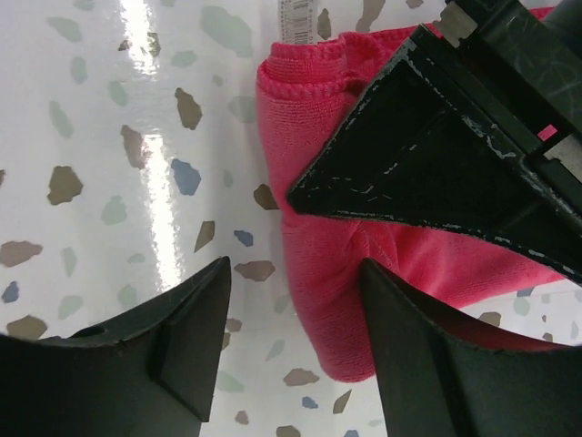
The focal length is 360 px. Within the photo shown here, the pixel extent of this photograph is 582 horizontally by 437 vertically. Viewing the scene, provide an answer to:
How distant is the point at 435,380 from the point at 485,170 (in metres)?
0.070

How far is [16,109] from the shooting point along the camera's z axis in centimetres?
15.9

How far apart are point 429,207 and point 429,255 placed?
0.078m

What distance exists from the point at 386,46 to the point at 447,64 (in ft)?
0.223

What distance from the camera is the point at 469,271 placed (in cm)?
19.9

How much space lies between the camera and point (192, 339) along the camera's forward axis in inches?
3.65

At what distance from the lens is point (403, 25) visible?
0.175 meters

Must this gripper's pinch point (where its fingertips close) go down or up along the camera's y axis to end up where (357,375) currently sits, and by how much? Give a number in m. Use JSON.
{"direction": "down", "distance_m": 0.049}

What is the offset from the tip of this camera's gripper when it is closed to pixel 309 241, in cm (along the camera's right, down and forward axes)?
(0.6, -1.0, 0.5)

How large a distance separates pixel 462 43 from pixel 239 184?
0.384 feet

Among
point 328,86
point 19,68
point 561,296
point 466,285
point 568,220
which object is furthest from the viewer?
point 561,296

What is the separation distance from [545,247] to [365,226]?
77mm

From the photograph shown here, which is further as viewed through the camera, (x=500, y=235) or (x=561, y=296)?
(x=561, y=296)

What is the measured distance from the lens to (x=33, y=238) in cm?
17.1

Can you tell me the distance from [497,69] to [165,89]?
138 millimetres

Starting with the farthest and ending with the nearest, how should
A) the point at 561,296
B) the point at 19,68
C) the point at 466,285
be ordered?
the point at 561,296 → the point at 466,285 → the point at 19,68

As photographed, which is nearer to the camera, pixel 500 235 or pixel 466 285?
pixel 500 235

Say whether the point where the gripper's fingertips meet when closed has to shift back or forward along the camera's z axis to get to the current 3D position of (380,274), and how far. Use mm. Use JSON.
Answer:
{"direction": "back", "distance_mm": 27}

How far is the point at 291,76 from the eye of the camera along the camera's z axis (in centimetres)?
13.2

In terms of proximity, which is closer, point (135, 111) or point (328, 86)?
point (328, 86)

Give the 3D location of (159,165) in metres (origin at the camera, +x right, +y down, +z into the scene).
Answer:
(-0.067, -0.029, 0.173)

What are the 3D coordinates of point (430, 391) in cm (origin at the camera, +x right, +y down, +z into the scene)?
(2.6, 3.3, 7.0)

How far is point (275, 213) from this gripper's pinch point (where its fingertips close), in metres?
0.045

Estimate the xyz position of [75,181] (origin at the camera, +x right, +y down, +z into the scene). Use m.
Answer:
(-0.106, -0.020, 0.169)

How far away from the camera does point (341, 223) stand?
0.500 ft

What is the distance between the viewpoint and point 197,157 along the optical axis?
17.5 cm

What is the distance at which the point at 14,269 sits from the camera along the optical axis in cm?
17.3
